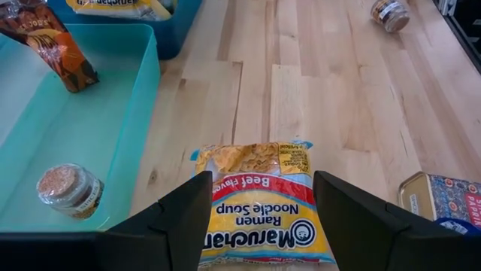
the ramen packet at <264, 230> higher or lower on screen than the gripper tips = lower
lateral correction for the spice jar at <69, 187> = left
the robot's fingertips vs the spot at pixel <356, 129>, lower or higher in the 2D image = lower
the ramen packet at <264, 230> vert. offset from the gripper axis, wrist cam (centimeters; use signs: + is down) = +8
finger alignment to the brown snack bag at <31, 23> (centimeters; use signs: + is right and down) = -24, -8
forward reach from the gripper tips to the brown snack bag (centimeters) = 20
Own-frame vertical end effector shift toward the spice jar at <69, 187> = down
